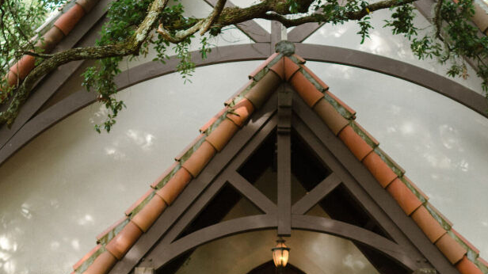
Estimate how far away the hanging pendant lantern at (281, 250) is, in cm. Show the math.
Edges: (280, 237), (280, 267)
Actual size ≈ 33.1 cm
Size in the image = 267 - 237 = 30 px
Focal length ≈ 840 px
Depth = focal length * actual size / size in the image = 840 * 33.1 / 30 = 926.8 cm
